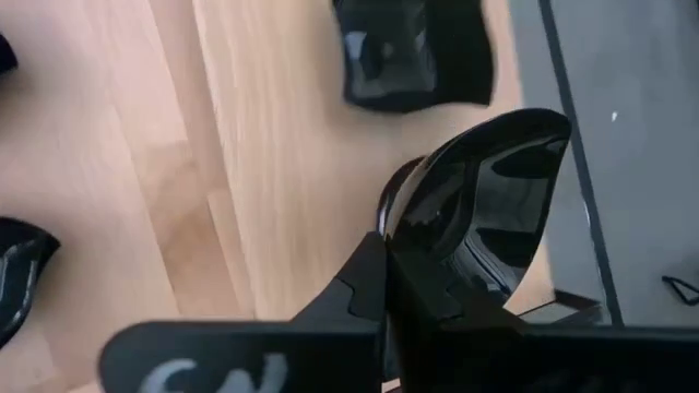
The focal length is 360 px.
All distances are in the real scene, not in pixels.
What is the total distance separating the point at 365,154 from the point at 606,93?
1.73 meters

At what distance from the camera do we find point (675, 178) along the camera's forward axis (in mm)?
1643

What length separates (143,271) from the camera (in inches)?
11.71

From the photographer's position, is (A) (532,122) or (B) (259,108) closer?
(A) (532,122)

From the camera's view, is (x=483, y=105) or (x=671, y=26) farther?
(x=671, y=26)

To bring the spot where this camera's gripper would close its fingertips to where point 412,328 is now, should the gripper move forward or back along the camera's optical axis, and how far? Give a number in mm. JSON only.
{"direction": "back", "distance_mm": 34}

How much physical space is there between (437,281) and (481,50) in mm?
168

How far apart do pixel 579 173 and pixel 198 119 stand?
157.8 cm

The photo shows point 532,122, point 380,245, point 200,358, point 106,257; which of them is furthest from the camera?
point 106,257

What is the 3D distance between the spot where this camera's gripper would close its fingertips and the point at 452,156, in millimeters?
40

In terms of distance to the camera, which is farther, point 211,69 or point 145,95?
point 145,95

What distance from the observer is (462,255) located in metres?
0.12

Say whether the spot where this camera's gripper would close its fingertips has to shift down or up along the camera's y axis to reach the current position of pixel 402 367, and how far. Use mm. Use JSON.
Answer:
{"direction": "down", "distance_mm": 22}

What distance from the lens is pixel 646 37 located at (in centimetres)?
154.6

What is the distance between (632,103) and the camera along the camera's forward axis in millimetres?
1540

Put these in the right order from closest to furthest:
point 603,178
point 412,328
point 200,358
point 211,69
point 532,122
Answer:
1. point 200,358
2. point 412,328
3. point 532,122
4. point 211,69
5. point 603,178

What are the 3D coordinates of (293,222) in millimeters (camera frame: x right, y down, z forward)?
(-30, 13, 193)

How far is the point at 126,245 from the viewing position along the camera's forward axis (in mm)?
293

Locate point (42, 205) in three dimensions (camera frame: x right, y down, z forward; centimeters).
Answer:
(-23.9, 0.7, 27.4)

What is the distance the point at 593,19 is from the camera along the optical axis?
4.775ft

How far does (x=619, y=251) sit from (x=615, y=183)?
300 millimetres

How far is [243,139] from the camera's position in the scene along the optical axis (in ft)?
0.61

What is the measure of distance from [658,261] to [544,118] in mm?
2055

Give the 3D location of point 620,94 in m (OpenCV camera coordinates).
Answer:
(1.168, -0.443, 1.515)

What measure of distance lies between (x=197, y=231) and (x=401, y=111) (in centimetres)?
21.6

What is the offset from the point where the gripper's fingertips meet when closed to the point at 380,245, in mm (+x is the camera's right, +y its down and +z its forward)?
(-2, -6, -14)

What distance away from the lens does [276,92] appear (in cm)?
19.1
